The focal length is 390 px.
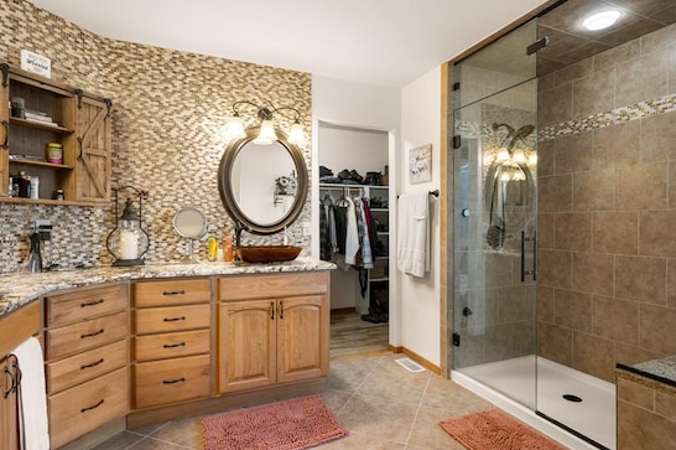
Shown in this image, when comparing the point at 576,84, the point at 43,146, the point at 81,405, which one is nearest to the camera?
the point at 81,405

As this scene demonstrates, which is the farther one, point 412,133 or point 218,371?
point 412,133

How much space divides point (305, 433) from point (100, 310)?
4.34 feet

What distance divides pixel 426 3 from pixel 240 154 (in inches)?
65.3

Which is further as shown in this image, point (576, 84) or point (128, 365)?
point (576, 84)

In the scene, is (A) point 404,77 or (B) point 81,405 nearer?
(B) point 81,405

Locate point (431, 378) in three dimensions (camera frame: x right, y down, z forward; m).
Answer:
(0.73, 1.20, 3.01)

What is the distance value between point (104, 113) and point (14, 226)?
85cm

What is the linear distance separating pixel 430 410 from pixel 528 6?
2.55 meters

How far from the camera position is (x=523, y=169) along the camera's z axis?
271cm

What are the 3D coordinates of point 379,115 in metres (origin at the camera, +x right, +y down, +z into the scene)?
(0.38, -1.00, 3.53)

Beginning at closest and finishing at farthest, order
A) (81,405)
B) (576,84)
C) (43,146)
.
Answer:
1. (81,405)
2. (43,146)
3. (576,84)

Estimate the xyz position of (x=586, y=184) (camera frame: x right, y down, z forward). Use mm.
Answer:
(1903, -314, 2953)

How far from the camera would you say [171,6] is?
226cm

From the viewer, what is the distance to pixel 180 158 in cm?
286

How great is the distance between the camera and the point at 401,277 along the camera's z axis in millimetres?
3601

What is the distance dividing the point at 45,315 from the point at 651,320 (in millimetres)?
3544

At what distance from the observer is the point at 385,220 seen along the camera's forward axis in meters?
5.05

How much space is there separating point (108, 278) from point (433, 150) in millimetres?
2492

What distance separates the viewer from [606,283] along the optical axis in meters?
2.83

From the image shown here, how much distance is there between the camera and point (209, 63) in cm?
296

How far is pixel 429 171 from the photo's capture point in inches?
127

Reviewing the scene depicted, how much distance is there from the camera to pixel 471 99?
294 cm
